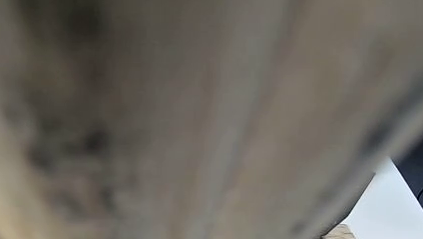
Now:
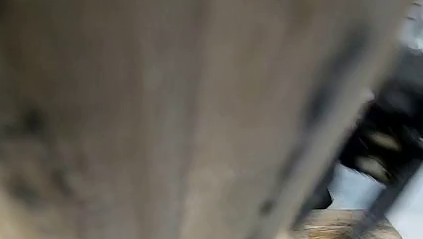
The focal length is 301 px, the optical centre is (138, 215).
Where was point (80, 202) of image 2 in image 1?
moved
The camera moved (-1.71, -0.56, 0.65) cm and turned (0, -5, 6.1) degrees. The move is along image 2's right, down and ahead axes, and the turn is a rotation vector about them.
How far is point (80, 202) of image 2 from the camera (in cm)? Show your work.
In image 1: it moved, so can't triangulate
Estimated depth: about 4.1 cm
